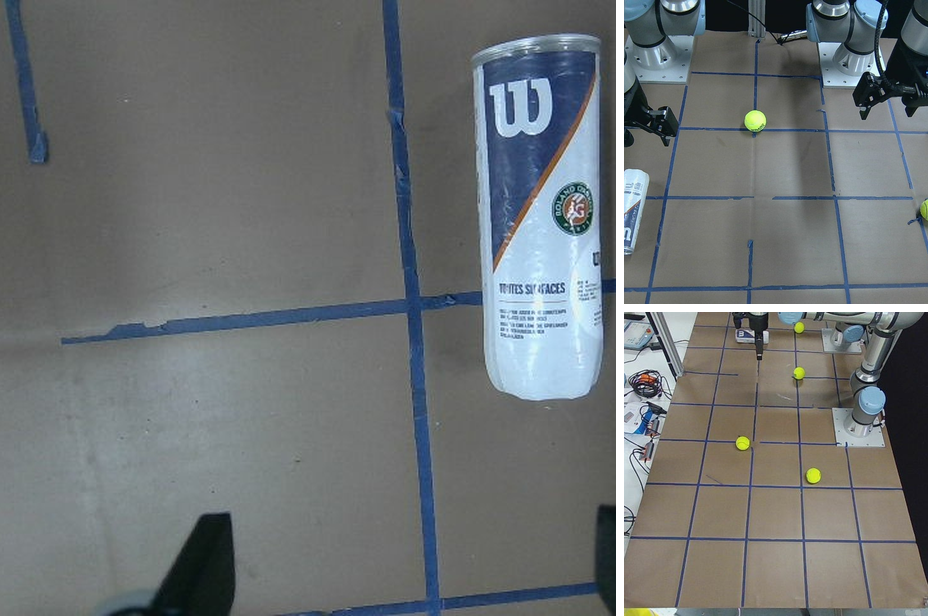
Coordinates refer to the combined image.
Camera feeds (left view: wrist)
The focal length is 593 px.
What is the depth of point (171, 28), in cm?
38.6
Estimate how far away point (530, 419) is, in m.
0.442
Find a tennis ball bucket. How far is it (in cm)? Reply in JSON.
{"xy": [539, 217], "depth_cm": 34.8}
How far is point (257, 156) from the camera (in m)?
0.402
